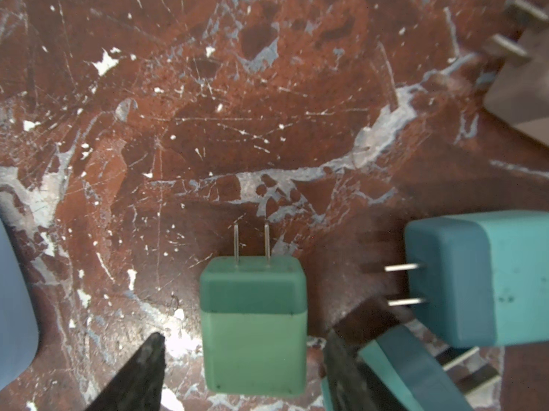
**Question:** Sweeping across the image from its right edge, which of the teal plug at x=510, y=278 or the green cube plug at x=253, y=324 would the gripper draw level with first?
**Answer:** The teal plug

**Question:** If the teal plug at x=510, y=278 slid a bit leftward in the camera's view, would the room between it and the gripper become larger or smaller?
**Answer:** Smaller

